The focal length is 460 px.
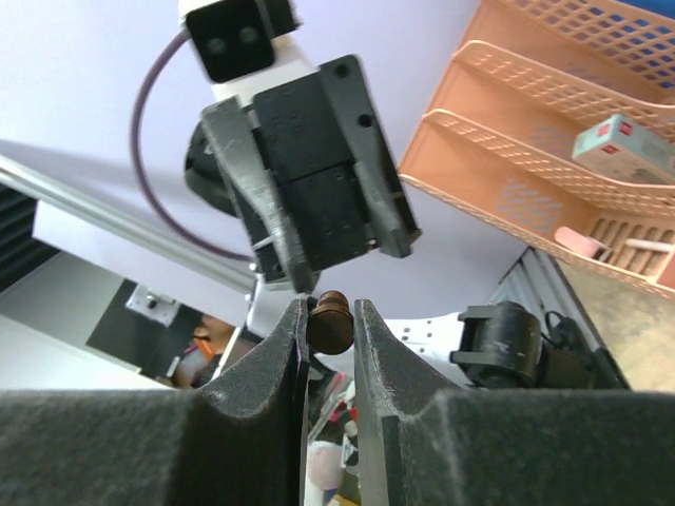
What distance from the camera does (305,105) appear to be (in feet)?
0.787

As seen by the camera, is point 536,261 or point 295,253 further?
point 536,261

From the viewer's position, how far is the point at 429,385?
0.257 feet

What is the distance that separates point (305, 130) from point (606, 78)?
49.9cm

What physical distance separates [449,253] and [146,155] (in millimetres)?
514

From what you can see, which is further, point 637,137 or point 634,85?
point 634,85

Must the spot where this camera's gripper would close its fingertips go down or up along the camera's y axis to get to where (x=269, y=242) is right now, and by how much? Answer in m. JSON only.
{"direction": "up", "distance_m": 0.023}

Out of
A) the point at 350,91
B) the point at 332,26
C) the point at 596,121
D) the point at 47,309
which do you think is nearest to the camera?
the point at 350,91

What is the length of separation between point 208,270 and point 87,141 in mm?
289

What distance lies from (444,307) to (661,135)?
429mm

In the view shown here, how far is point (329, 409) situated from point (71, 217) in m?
1.051

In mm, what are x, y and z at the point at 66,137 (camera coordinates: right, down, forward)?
(-443, -189, 747)

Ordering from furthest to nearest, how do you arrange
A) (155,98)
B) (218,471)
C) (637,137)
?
(155,98)
(637,137)
(218,471)

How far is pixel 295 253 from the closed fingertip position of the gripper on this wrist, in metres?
0.039

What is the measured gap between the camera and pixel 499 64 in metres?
0.523

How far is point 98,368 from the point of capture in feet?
11.569

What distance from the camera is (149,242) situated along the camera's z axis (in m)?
0.804

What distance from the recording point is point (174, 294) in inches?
36.34

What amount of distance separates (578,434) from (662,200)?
1.646 ft

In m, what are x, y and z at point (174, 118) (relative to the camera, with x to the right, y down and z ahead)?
(-0.247, -0.203, 0.694)

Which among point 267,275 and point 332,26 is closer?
point 267,275

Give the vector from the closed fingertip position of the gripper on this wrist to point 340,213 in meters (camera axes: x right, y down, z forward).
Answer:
(0.003, -0.039, 0.096)

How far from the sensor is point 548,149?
0.584 metres

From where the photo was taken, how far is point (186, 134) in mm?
705

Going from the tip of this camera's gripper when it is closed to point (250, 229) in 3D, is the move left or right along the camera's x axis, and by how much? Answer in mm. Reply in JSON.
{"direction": "left", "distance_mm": 44}

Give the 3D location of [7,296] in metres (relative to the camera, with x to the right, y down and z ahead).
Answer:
(-2.636, 0.349, 3.618)

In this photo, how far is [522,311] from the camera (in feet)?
1.491
